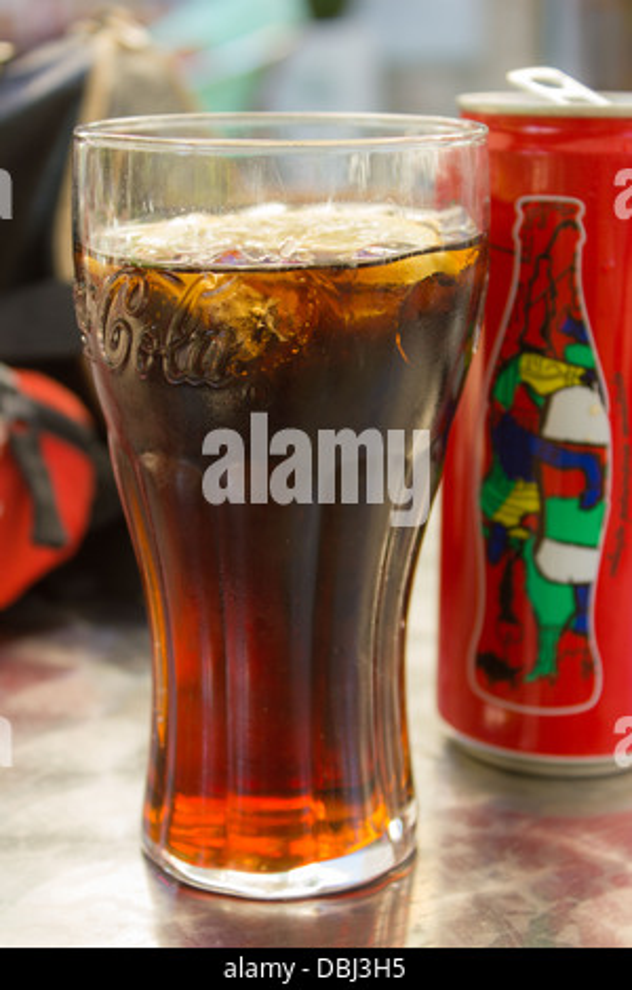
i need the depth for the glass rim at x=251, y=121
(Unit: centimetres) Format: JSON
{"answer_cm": 42.6}
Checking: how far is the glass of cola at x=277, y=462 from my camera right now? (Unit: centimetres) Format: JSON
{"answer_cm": 38.3}
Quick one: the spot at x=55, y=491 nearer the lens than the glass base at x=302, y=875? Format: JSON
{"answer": false}
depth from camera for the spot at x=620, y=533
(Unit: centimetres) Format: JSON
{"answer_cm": 43.6}
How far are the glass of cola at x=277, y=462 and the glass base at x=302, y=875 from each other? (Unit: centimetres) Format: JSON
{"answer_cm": 8.3}
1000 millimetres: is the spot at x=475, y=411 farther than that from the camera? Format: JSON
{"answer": false}
